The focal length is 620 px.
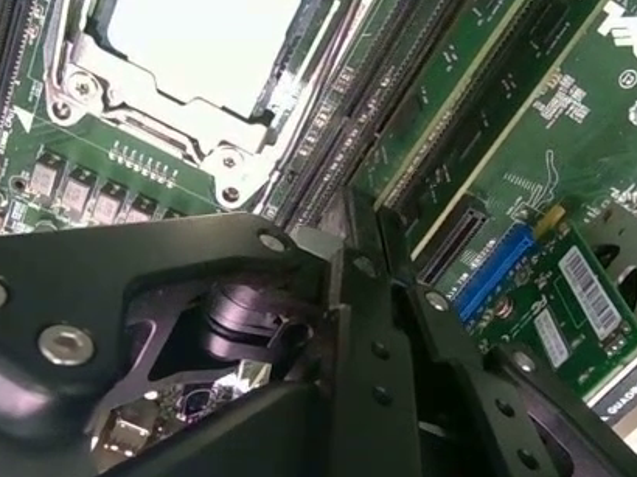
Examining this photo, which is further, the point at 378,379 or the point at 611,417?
the point at 611,417

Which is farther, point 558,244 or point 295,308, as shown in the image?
point 558,244

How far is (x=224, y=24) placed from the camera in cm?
16.4

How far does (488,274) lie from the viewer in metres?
0.198

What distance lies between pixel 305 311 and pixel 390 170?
7.0cm

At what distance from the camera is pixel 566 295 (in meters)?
0.160

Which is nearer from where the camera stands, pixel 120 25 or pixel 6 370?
pixel 6 370

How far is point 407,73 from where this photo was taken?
173 millimetres

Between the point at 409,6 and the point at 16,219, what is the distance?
14.3 centimetres

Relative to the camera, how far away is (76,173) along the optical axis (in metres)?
0.193

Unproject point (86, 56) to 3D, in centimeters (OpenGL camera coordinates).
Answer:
(-6.4, 5.0, -17.1)

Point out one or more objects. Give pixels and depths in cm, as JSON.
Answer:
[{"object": "socket", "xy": [213, 6], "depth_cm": 16.2}, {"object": "thin pale green strip", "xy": [507, 84], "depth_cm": 15.8}]

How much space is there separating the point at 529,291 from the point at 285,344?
9.0 centimetres

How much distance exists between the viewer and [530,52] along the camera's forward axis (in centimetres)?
15.4

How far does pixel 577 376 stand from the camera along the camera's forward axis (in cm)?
14.2

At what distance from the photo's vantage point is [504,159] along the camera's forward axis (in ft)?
0.609

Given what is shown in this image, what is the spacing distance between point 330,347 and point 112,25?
116 mm

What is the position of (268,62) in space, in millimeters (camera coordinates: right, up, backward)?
(-14, 48, -170)
